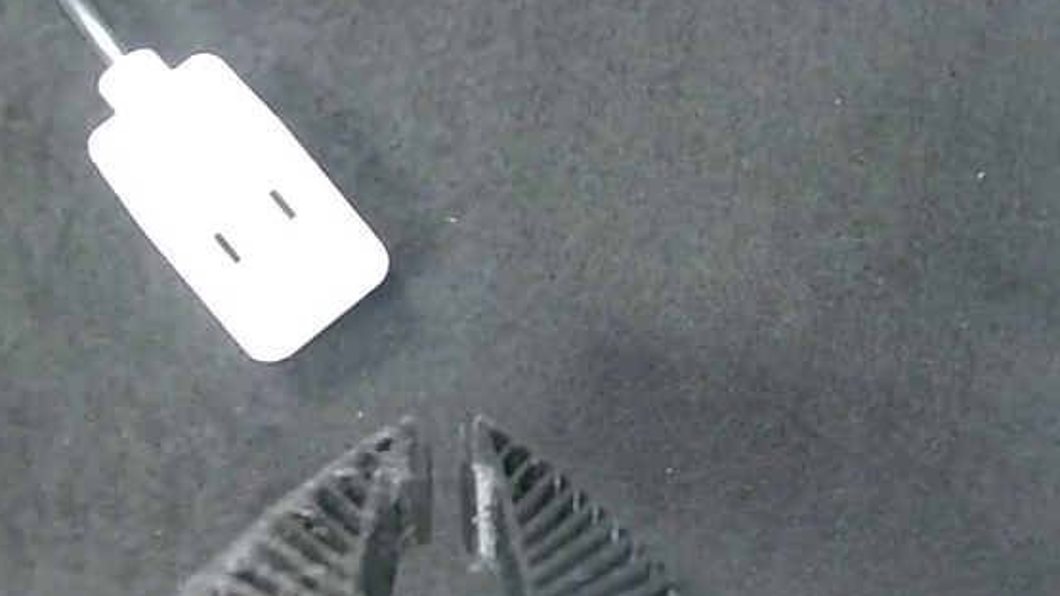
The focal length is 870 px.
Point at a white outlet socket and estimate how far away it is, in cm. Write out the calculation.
Pixel: (235, 234)
Endpoints: (94, 161), (219, 58)
Apparent size = √((219 − 94)² + (161 − 58)²) = 162 px
True size ≈ 2.8 cm
Distance from the camera = focal length × true size ÷ apparent size = 870 × 2.8 ÷ 162 = 15.0 cm
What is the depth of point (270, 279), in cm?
15.2
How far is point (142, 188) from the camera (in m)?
0.150
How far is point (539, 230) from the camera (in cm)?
17.7
